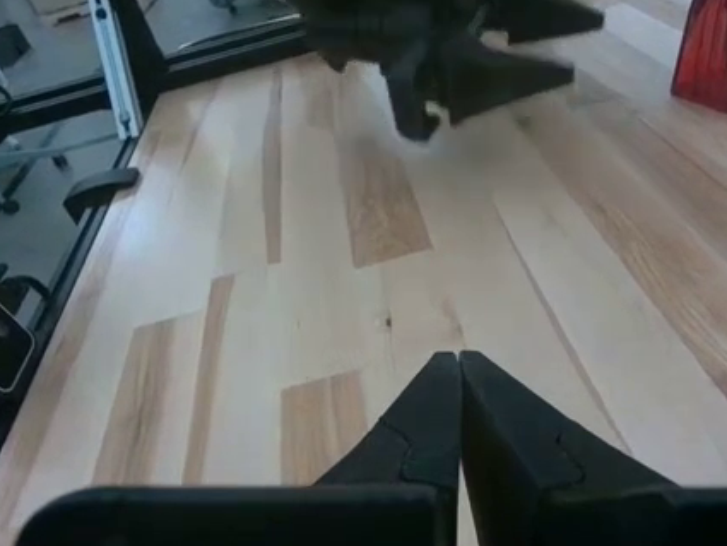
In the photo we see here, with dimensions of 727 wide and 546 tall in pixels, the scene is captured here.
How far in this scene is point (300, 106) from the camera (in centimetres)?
51.9

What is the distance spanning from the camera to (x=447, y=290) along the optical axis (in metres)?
0.288

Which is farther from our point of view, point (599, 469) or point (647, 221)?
point (647, 221)

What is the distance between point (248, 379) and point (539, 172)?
21.6cm

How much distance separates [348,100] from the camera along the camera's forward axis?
0.507 m

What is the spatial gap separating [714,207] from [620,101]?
5.50 inches

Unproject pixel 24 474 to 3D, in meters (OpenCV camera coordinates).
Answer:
(-0.155, 0.092, 0.264)

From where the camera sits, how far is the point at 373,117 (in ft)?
1.532

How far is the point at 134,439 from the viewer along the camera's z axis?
0.865 feet

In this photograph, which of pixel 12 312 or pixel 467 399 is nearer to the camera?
pixel 467 399

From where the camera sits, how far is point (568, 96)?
0.415 m

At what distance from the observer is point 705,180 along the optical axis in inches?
11.88

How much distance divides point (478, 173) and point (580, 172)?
65 millimetres

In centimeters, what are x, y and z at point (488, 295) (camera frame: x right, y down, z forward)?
(6.3, 1.1, 27.7)

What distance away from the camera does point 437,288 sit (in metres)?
0.291

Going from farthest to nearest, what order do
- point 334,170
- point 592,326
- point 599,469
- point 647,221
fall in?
point 334,170
point 647,221
point 592,326
point 599,469

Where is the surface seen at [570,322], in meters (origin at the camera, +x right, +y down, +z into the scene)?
(0.095, 0.023, 0.250)

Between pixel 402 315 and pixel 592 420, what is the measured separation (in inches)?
4.14

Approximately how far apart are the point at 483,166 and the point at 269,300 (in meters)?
0.167

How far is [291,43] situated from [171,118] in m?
0.161

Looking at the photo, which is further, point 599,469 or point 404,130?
point 404,130

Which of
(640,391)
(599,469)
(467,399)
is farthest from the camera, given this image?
(640,391)

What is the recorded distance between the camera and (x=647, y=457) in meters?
0.194
